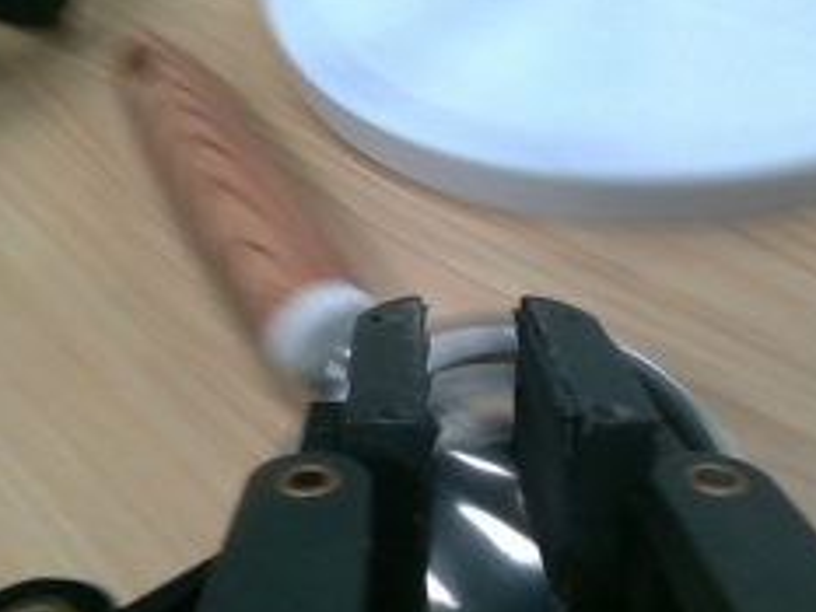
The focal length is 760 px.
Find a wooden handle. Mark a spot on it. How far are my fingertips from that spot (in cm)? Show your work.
Where the fingertips would meet: at (485, 383), depth ≈ 11.2 cm
Wooden handle: at (232, 194), depth ≈ 15.3 cm
Forward = object depth − fingertip depth = 15.3 − 11.2 = 4.1 cm
Right of the fingertips ≈ -4.7 cm
Down from the fingertips ≈ -3.6 cm
Total distance = √(forward² + right² + down²) = √(4.1² + (-4.7)² + (-3.6)²) = 7.2 cm
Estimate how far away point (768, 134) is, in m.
0.14
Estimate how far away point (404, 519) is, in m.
0.08
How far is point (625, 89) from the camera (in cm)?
15.3
